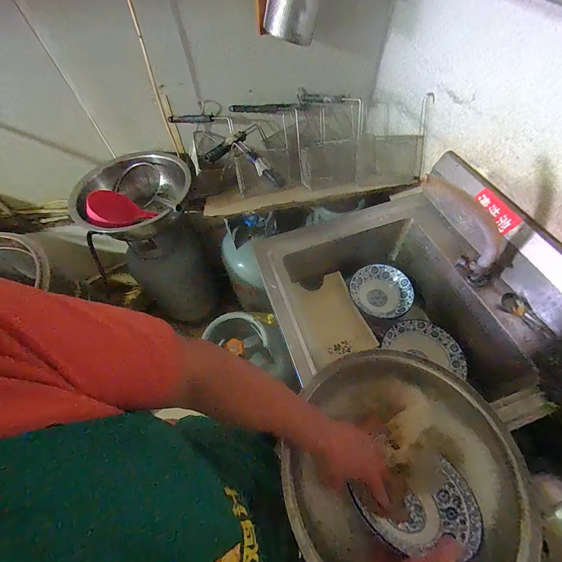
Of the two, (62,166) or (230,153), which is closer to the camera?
(230,153)

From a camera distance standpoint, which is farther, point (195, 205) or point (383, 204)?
point (195, 205)

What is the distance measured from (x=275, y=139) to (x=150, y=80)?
44.9cm

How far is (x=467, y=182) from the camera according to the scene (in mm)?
737

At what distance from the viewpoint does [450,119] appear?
30.27 inches

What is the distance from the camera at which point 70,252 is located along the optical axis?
134.5 cm

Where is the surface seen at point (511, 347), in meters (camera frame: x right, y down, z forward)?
(0.536, 0.155, 0.650)

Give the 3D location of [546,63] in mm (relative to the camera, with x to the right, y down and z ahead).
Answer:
(519, -426, 546)

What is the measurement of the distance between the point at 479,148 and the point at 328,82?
0.62m

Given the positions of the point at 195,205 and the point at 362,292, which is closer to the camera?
the point at 362,292

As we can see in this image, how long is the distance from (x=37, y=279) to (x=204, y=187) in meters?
0.67

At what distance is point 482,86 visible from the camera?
0.67 m

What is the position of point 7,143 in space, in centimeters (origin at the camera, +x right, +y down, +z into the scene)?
(-92.5, -46.4, 94.5)

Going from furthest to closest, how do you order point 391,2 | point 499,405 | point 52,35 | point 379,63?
point 379,63, point 391,2, point 52,35, point 499,405

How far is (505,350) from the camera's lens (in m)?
0.66

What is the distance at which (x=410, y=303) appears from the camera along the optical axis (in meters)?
0.89

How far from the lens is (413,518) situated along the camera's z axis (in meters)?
0.44

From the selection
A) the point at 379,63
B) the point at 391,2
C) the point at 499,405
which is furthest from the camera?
the point at 379,63

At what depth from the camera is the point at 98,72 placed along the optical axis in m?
0.73

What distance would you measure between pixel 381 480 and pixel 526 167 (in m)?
0.70

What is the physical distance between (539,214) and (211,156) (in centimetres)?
90.9

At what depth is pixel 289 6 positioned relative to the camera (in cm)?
74.8

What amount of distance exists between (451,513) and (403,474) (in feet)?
0.25
